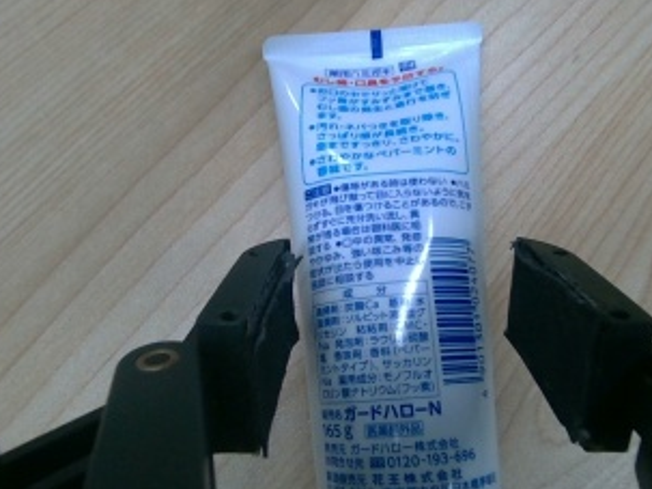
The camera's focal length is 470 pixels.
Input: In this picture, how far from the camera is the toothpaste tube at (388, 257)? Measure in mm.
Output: approx. 102 mm
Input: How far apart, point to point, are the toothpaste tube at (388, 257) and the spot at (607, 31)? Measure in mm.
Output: approx. 100 mm
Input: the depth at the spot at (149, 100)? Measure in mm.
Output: approx. 145 mm
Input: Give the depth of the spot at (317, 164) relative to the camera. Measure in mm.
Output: approx. 114 mm
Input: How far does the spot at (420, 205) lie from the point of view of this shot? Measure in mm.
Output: approx. 106 mm
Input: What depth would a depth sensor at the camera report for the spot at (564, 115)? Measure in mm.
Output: approx. 131 mm
